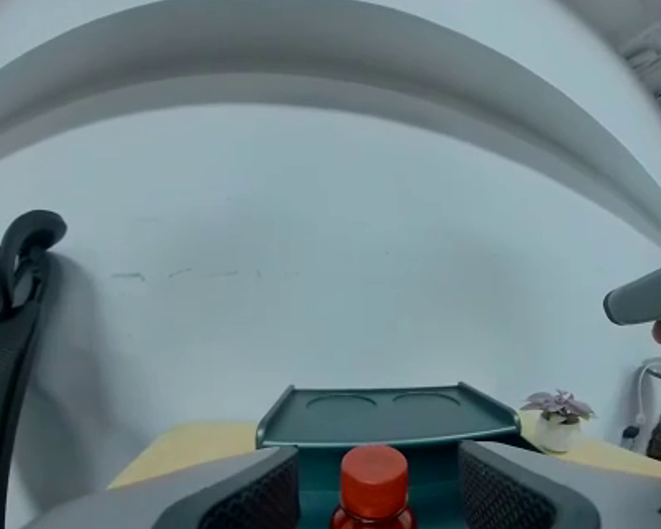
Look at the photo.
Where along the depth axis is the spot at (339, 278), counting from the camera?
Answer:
0.432 meters.
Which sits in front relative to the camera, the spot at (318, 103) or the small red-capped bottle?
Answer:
The small red-capped bottle.
